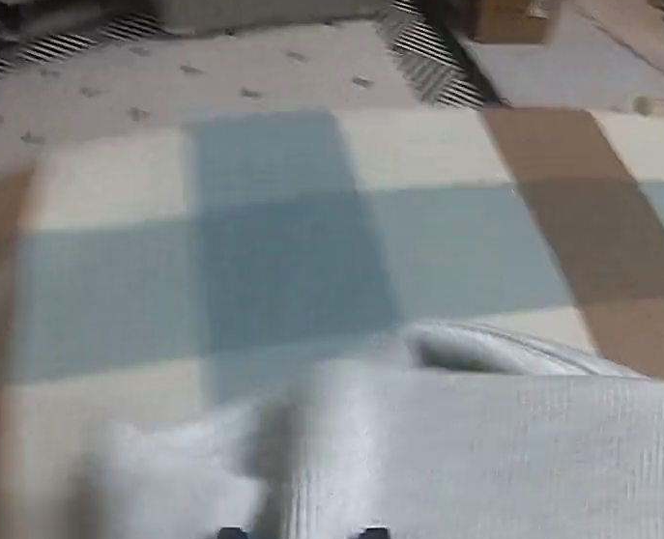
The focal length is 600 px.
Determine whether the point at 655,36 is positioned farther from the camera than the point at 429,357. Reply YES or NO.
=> YES
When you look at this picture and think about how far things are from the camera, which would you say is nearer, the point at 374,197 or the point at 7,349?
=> The point at 7,349
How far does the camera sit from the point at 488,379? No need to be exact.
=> ~0.14 m
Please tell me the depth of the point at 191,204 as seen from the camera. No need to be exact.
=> ~0.18 m
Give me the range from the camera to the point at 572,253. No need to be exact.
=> ~0.18 m
